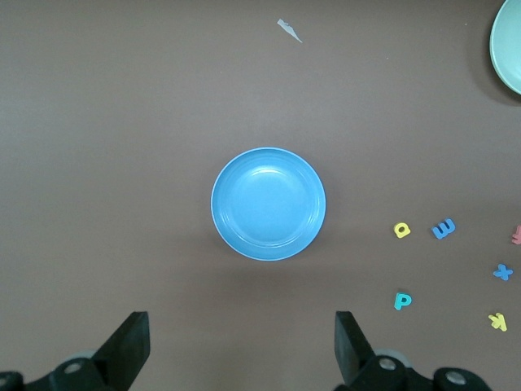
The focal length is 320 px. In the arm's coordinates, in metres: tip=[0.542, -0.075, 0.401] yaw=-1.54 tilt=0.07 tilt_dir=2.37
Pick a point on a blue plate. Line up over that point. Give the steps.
Blue plate: pixel (269, 197)
Where the gripper would land: (269, 202)
Offset right in the picture ≈ 0.000 m
Offset up in the picture ≈ 0.009 m
Picture right, in the arm's axes = (cos(yaw), sin(yaw)) = (cos(-1.54), sin(-1.54)) = (0.031, -1.000)
Picture up, in the arm's axes = (-sin(yaw), cos(yaw)) = (1.000, 0.031)
Move = offset right · picture right + offset up · picture up = 0.000 · (0.031, -1.000) + 0.009 · (1.000, 0.031) = (0.009, 0.000) m
Goal = tip + move = (0.542, -0.075) + (0.009, 0.000) = (0.551, -0.075) m
Distance to move = √(0.009² + 0.000²) = 0.009 m
Lined up before the move (within 0.02 m)? 0.009 < 0.02, so yes
